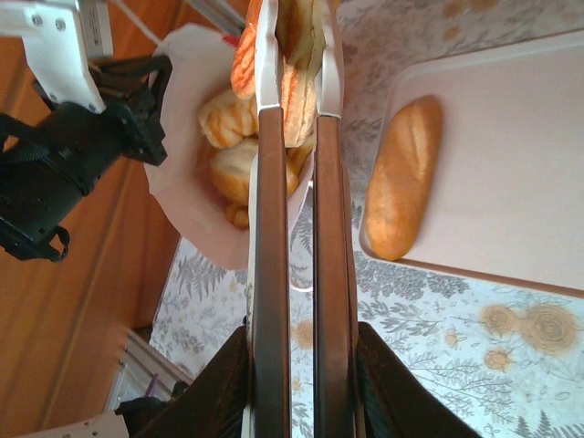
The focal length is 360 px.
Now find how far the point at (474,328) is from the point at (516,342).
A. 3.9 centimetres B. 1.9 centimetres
A
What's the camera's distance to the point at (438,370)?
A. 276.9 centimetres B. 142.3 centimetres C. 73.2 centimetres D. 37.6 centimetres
D
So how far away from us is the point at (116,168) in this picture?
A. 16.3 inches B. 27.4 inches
B
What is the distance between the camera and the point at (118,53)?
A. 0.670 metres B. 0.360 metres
A
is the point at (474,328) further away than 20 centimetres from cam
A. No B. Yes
B
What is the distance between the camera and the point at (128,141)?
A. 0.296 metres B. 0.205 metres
A
